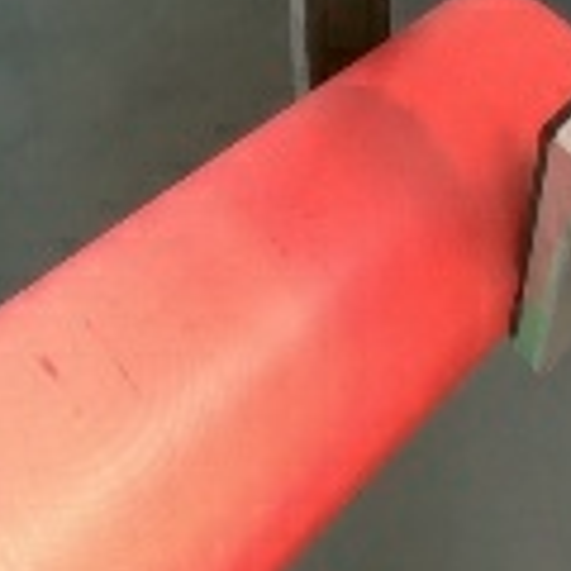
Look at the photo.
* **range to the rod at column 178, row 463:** 106 millimeters.
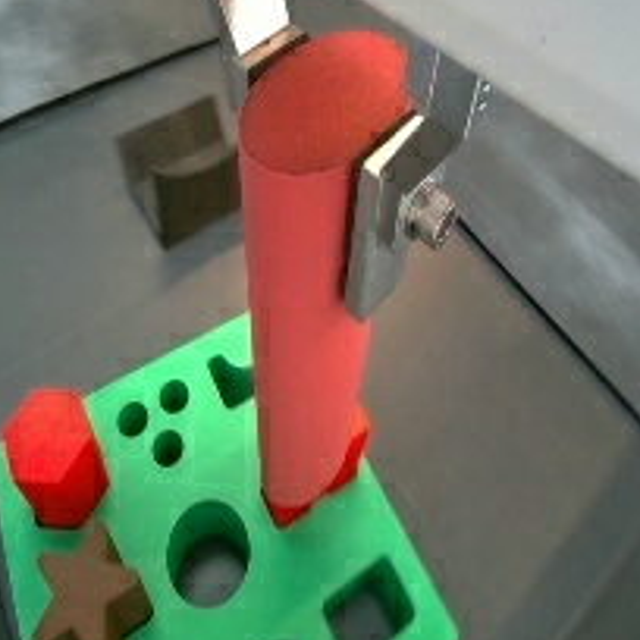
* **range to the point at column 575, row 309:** 488 millimeters.
